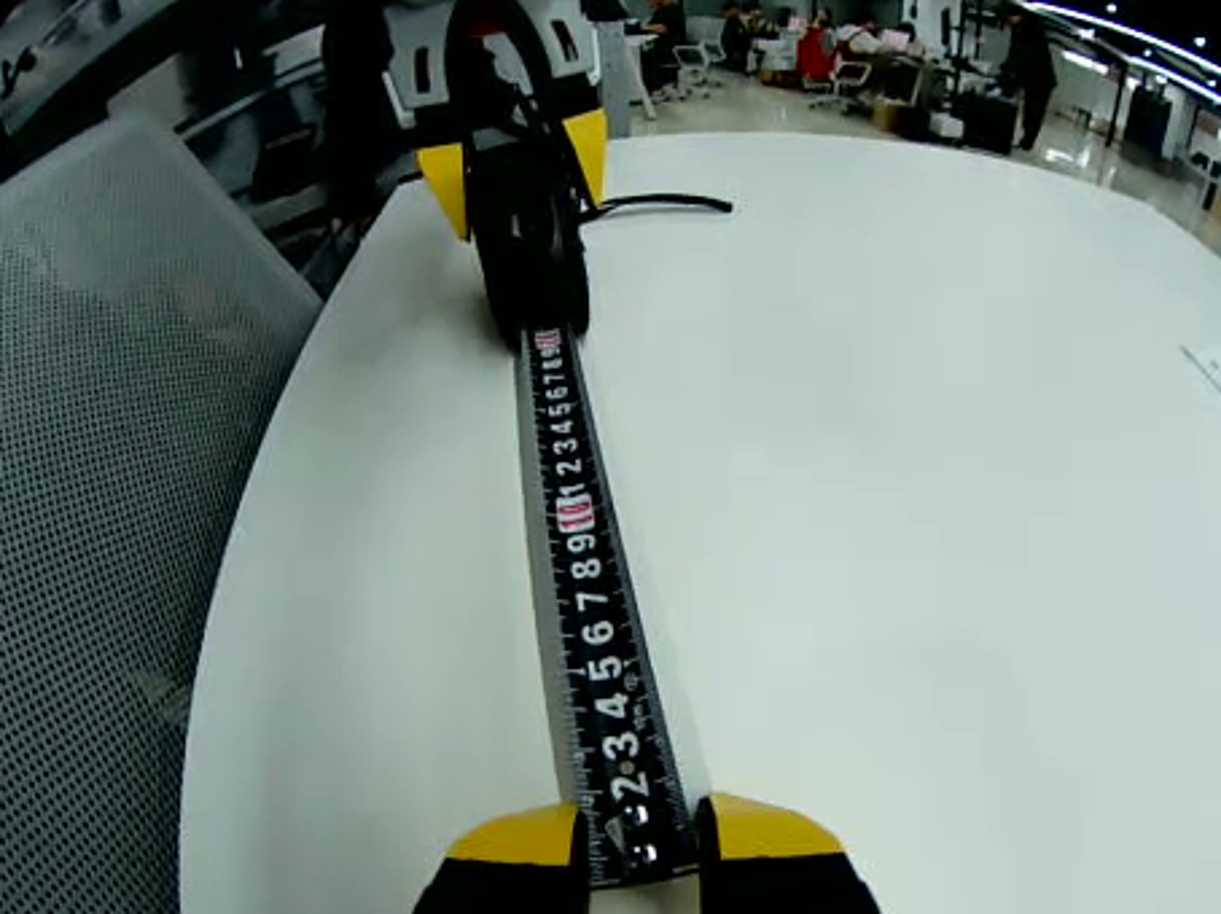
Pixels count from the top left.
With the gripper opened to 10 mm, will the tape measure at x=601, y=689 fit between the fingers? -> No.
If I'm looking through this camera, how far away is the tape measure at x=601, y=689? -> Approx. 133 mm.
